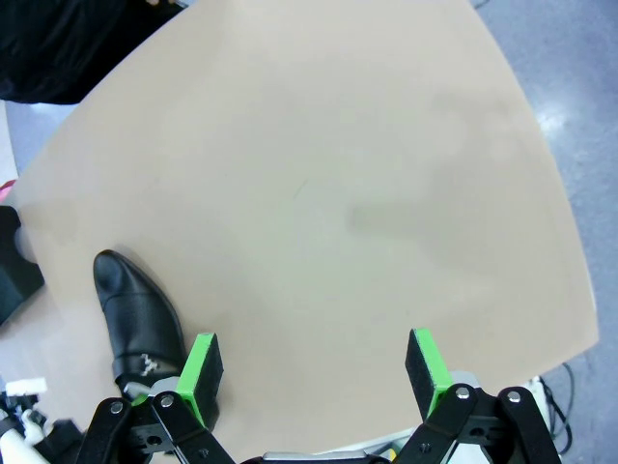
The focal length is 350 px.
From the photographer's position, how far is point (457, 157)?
325 millimetres

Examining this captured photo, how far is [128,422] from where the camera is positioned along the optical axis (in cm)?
7.8

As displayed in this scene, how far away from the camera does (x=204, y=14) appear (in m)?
0.354

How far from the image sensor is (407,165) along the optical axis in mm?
337

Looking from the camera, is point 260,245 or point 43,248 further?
point 43,248

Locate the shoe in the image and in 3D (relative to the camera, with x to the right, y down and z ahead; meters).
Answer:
(139, 324), at (-0.202, 0.103, 0.376)

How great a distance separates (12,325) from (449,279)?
833 millimetres

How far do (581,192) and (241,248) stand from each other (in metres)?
1.280

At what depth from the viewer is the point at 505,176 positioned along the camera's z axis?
0.316m

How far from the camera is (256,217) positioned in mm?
381

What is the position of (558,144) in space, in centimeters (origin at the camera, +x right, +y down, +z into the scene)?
(91.4, -34.2, 102.0)

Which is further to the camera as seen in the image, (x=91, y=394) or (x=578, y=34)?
(x=578, y=34)

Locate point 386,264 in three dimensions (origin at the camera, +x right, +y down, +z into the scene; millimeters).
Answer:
(81, 27, 358)

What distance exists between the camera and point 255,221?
0.382 meters

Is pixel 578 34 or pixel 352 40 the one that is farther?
pixel 578 34

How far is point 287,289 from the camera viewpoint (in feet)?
1.267

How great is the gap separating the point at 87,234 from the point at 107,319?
0.457 ft

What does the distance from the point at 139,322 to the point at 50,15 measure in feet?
1.681
